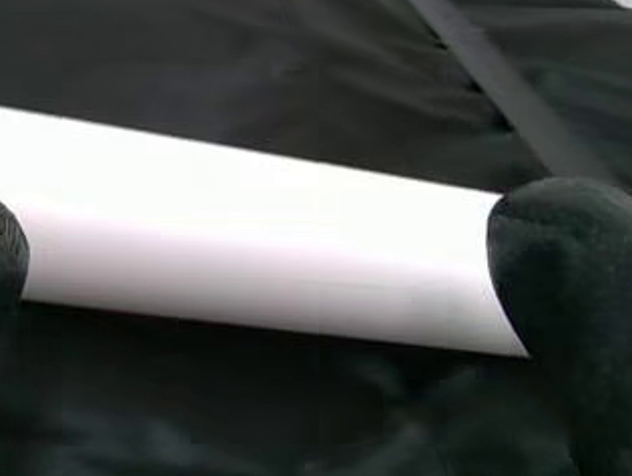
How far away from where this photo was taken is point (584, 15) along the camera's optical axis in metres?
0.332

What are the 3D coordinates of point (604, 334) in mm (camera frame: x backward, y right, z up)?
(-83, 27, -9)

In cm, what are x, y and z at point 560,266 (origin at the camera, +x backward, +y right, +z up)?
(-9.1, 2.5, -0.3)

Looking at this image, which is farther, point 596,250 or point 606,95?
point 606,95

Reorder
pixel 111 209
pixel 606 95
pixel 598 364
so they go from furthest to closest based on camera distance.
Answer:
pixel 606 95 > pixel 111 209 > pixel 598 364

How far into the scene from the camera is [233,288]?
127mm

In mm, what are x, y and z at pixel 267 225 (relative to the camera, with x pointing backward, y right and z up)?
(-129, -8, 2)

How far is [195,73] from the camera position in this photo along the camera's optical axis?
211 millimetres

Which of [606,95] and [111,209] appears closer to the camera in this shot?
[111,209]

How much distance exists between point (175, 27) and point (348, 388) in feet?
0.455

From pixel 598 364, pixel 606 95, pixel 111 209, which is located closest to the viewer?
pixel 598 364

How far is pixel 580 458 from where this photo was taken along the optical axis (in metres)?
0.091

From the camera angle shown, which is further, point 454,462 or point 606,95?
point 606,95

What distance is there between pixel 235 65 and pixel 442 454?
0.126 m

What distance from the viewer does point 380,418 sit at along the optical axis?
0.133 m

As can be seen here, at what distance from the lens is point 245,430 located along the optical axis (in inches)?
4.92

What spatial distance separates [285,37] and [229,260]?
0.468 feet

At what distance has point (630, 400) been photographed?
8.0cm

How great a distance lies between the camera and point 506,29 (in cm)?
30.3

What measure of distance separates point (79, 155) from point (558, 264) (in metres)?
0.070

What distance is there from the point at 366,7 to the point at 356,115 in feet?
0.314

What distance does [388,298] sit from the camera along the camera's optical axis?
13.5 centimetres
